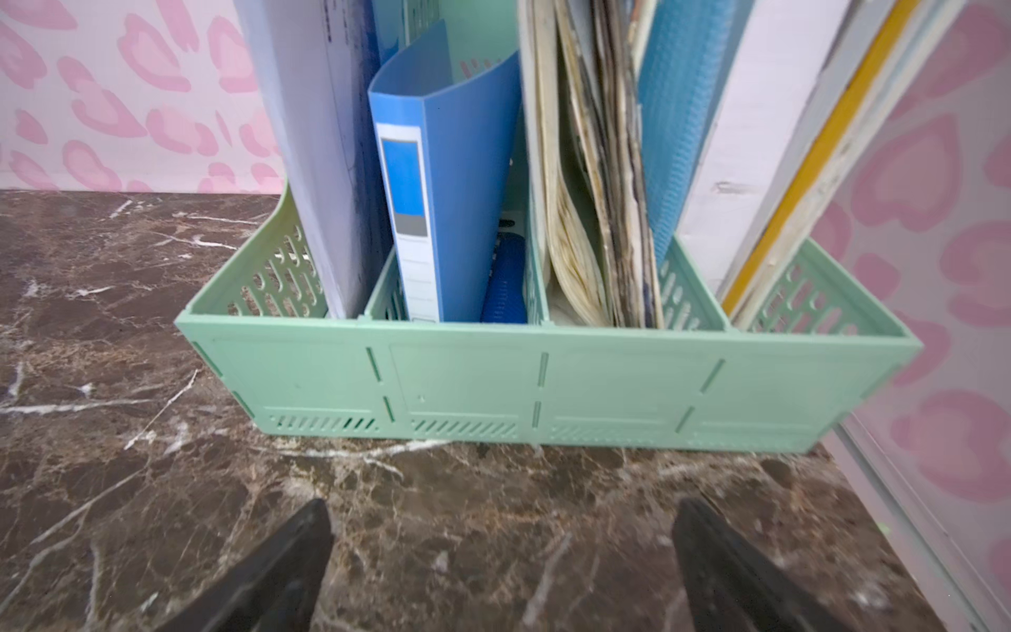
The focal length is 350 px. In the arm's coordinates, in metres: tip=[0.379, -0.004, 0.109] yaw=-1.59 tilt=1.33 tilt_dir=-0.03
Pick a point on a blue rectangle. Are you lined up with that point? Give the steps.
Blue rectangle: pixel (398, 150)
Where the gripper would land, going straight down: (498, 617)
Error right in the picture ≈ -0.039 m
Error up in the picture ≈ 0.090 m
Picture right, in the arm's axes = (cos(yaw), sin(yaw)) = (cos(-1.59), sin(-1.59)) = (-0.019, -1.000)
Picture up, in the arm's axes = (-sin(yaw), cos(yaw)) = (1.000, -0.019)
Move = error right × picture right + error up × picture up = -0.039 × (-0.019, -1.000) + 0.090 × (1.000, -0.019) = (0.091, 0.037) m
New position = tip + move = (0.379, -0.004) + (0.091, 0.037) = (0.470, 0.033) m
Length of the move = √(0.091² + 0.037²) = 0.098 m
Lined up (within 0.02 m)? 0.098 ≥ 0.02, so no
